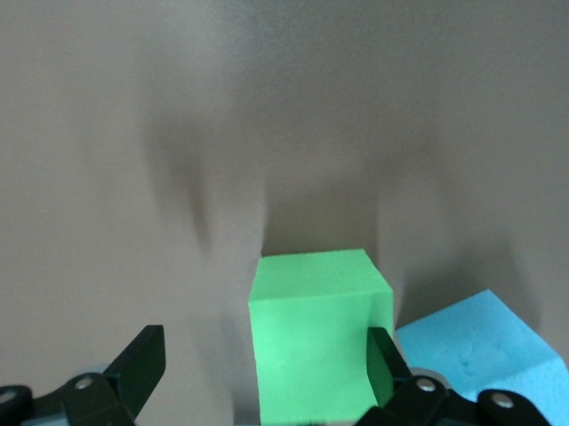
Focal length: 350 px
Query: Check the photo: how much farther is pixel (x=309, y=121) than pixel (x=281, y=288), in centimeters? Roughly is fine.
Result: 3
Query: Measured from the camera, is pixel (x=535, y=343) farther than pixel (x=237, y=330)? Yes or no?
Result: No
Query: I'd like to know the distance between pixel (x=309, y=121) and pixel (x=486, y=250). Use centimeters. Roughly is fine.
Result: 12
